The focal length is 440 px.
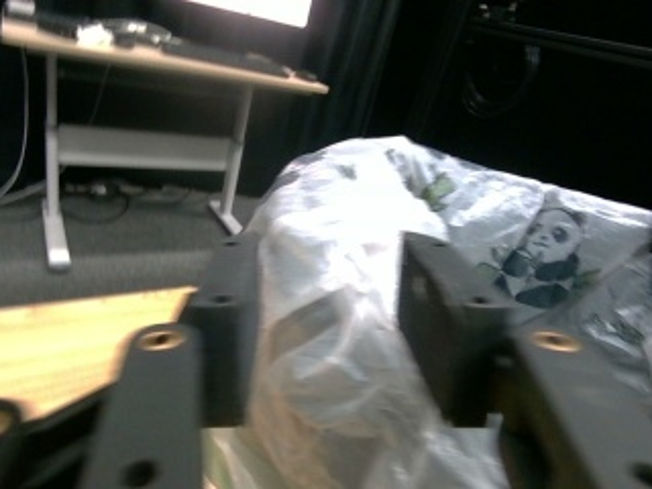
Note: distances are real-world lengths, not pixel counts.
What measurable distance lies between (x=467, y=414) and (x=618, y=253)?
0.243m

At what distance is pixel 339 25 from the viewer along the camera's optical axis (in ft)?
5.222

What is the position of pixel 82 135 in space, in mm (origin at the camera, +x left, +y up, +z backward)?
(919, 412, -1590)

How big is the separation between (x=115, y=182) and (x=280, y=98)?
87.6cm

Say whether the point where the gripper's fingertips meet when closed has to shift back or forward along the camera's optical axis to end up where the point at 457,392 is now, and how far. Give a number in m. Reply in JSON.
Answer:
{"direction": "back", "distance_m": 0.035}

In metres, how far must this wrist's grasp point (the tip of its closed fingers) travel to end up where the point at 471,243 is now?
0.192

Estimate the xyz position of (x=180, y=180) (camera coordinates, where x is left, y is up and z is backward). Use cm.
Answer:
(72.7, 31.9, -214.8)

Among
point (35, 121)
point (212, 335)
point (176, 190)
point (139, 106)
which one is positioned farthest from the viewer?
point (176, 190)

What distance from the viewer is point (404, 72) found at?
4.757 ft

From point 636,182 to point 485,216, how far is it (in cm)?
100.5

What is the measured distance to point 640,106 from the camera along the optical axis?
1.052m

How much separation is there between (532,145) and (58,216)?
1.650 meters

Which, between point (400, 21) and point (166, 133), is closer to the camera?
point (400, 21)

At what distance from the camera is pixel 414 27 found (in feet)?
4.576

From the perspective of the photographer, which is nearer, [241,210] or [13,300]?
[13,300]

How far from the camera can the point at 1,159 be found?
64.35 inches

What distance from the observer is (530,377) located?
0.217ft

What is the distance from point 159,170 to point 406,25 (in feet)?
4.236

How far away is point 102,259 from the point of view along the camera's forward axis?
1.551 m

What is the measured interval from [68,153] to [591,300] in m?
1.768

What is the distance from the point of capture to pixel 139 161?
1.754m

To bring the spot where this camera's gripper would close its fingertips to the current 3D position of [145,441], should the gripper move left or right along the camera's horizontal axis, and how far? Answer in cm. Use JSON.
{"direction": "left", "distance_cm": 2.1}

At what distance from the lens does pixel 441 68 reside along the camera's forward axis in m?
1.346

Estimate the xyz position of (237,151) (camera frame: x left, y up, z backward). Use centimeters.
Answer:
(39.3, 40.8, -192.5)

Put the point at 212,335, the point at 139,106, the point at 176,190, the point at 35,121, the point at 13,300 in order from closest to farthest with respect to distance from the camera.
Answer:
the point at 212,335, the point at 13,300, the point at 35,121, the point at 139,106, the point at 176,190

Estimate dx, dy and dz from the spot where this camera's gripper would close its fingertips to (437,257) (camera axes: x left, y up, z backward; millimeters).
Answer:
(-23, 5, 21)
